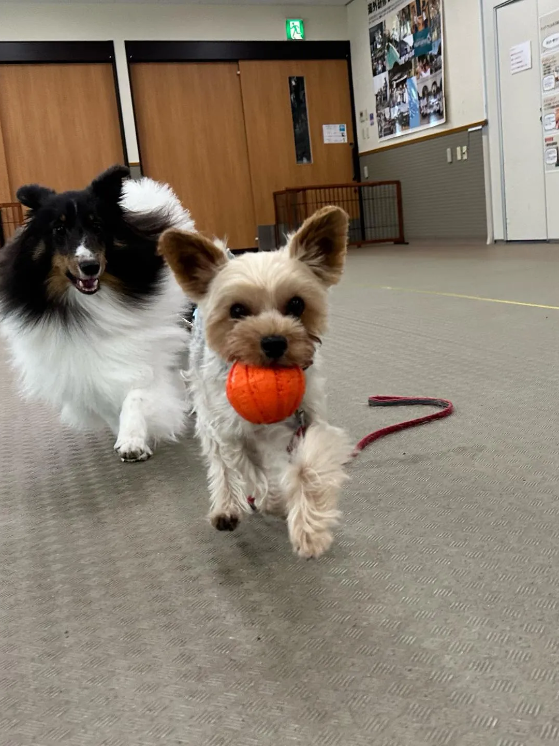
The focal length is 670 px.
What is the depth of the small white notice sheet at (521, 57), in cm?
704.3
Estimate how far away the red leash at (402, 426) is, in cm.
189.1
